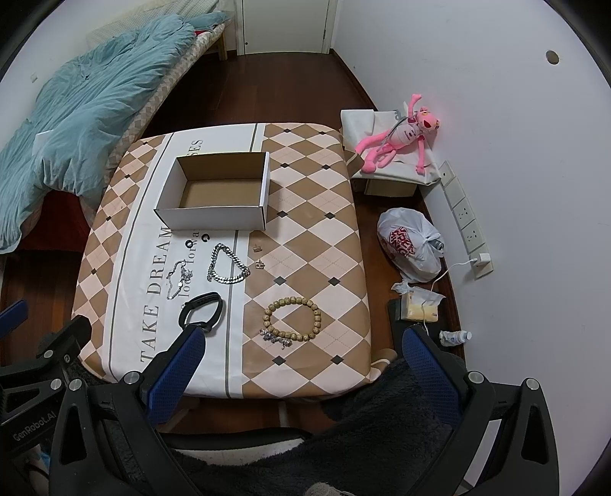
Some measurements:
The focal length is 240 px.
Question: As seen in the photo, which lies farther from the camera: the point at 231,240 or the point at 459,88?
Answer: The point at 459,88.

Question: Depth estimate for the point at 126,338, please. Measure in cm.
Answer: 29.9 centimetres.

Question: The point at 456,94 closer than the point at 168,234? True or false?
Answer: False.

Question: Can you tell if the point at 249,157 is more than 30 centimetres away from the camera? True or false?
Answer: True.

